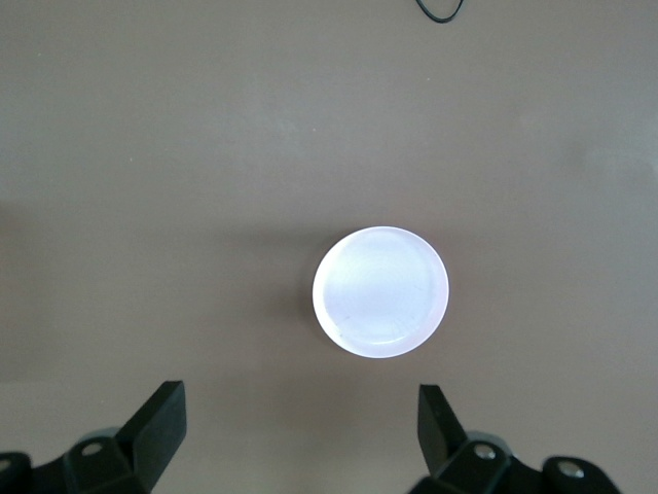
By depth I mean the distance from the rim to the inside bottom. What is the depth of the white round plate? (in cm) Approximately 1.1 centimetres.
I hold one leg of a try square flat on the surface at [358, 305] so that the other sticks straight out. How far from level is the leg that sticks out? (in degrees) Approximately 89 degrees.
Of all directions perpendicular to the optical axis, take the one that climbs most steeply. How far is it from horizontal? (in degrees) Approximately 10 degrees.
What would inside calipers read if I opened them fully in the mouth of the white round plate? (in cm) Approximately 17.2 centimetres.
